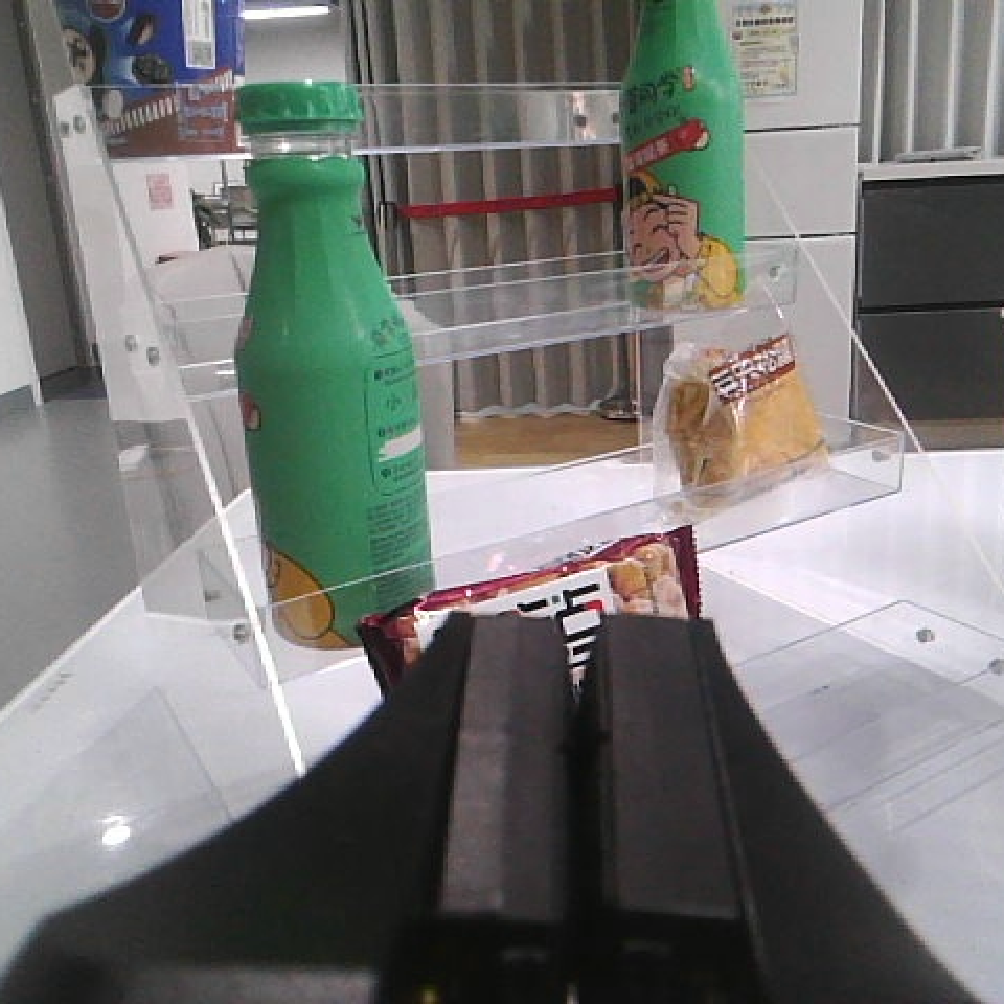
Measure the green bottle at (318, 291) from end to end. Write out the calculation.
Physical size: about 19.9 cm
Opposite edges: (297, 82), (354, 646)
Apparent size = sqrt((354 - 297)^2 + (646 - 82)^2) = 567 px
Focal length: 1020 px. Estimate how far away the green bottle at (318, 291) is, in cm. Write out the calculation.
Distance from the camera = focal length * physical size / apparent size = 1020 * 19.9 / 567 = 35.8 cm
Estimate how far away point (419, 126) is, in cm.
53.4
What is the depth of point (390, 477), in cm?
38.0
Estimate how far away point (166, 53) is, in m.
0.465
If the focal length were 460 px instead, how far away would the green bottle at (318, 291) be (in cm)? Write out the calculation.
Distance from the camera = focal length * physical size / apparent size = 460 * 19.9 / 567 = 16.1 cm
